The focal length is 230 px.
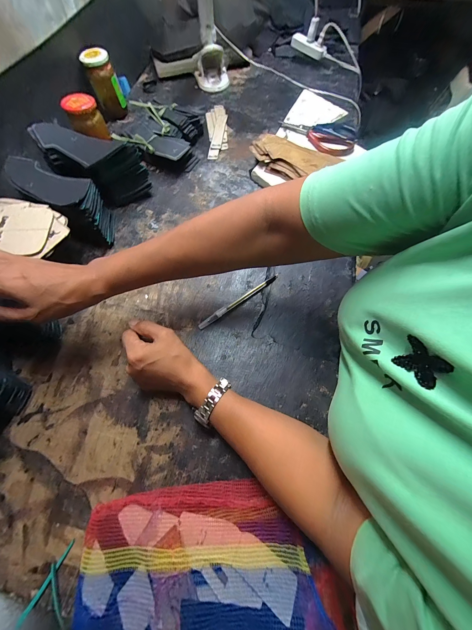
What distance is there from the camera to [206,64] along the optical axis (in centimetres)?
67.6

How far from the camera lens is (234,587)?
241mm

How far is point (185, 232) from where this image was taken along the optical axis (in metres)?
0.255

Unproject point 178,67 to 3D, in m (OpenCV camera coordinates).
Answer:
(-0.162, -0.693, 0.650)

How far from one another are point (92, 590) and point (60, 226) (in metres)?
0.455

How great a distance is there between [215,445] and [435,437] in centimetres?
23.8

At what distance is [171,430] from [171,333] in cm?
13.3

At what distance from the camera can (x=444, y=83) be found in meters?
1.135

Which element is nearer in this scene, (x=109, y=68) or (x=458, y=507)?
(x=458, y=507)

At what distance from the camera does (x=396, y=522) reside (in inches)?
5.99

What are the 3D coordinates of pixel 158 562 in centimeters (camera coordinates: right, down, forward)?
(-8.2, 25.9, 24.3)

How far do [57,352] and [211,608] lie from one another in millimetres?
366

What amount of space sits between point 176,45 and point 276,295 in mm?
941

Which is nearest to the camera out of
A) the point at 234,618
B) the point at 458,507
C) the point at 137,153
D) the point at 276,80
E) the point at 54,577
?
the point at 458,507

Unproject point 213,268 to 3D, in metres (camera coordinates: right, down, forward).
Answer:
(-0.027, -0.057, 0.283)

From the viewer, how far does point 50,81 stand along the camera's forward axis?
47.9 centimetres

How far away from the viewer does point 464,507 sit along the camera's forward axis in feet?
0.399

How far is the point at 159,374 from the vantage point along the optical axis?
11.03 inches

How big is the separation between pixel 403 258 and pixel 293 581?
1.119 feet

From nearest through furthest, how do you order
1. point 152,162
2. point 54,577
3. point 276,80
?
1. point 54,577
2. point 152,162
3. point 276,80

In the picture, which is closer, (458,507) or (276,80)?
(458,507)

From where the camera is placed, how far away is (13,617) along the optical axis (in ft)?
0.847

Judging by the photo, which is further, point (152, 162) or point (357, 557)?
point (152, 162)
